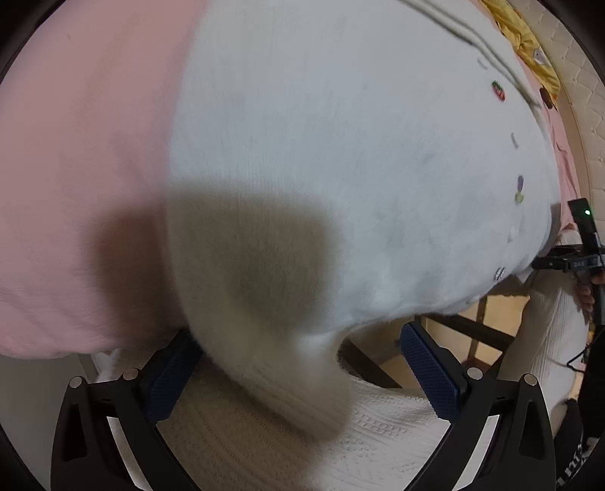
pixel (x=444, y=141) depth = 0.092m
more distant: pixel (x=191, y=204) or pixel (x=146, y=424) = pixel (x=191, y=204)
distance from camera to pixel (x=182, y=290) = 0.077m
